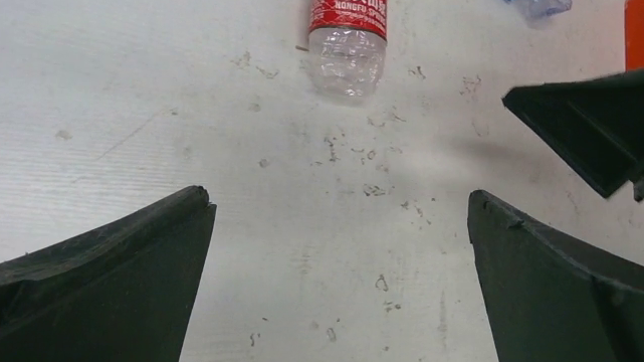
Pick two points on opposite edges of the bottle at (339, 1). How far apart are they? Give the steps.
Real span ≈ 6.4 cm
Edges: (311, 1), (386, 1)
Apparent span = 386 - 311 = 75 px
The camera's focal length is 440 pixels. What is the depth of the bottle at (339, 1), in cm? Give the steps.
Distance = focal length * real span / apparent span = 440 * 6.4 / 75 = 37.5 cm
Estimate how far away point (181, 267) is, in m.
0.12
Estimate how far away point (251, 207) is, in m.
0.33
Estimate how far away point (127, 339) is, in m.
0.09
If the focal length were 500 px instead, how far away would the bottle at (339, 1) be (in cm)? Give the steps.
Distance = focal length * real span / apparent span = 500 * 6.4 / 75 = 42.7 cm
